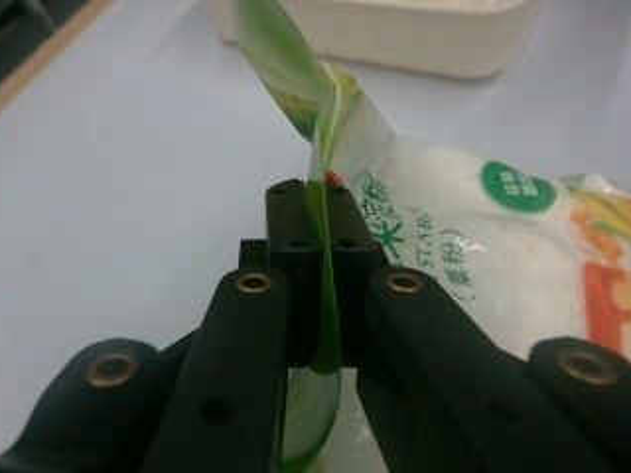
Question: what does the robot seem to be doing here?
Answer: Grasping or moving a packet

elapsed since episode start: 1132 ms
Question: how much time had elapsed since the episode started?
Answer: 1132 ms

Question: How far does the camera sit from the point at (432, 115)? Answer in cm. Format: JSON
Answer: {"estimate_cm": 26.2}

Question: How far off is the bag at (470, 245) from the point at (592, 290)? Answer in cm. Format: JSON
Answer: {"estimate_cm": 4.7}

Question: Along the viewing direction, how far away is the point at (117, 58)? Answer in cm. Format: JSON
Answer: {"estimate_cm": 35.1}

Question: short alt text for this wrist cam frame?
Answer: Black gripper pinching a plastic food packet

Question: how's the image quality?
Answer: Somewhat soft and grainy, dim lighting

